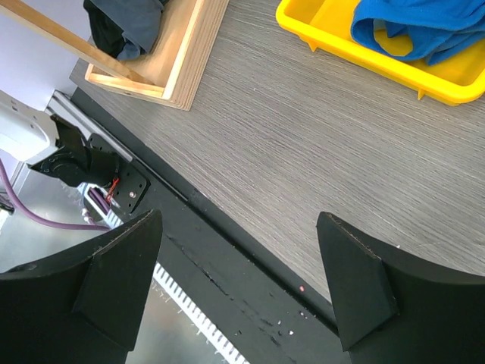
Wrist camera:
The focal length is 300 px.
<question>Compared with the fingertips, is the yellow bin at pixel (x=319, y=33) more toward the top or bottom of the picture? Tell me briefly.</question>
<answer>The yellow bin at pixel (x=319, y=33) is closer to the top edge than the fingertips.</answer>
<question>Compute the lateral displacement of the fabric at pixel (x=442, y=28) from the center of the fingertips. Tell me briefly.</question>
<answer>18.7 centimeters to the right.</answer>
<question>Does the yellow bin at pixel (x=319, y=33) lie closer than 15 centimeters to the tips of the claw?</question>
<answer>No.</answer>
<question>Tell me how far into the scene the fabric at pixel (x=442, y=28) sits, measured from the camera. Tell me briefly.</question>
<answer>I'd say 27.4 centimeters.</answer>
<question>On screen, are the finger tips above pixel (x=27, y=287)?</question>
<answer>Yes.</answer>
